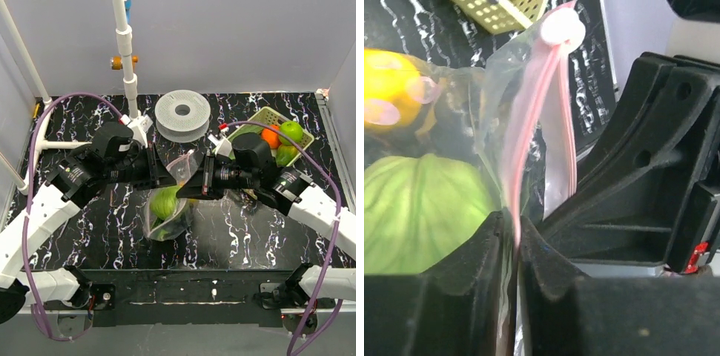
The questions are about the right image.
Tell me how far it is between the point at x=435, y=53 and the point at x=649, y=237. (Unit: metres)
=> About 0.352 meters.
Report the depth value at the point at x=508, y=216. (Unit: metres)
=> About 0.130 meters.
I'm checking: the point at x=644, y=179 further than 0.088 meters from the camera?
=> Yes.
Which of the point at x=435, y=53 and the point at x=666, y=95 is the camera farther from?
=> The point at x=435, y=53.
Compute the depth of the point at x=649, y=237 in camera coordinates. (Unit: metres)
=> About 0.180 meters.
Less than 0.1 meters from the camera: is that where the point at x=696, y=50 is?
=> No.
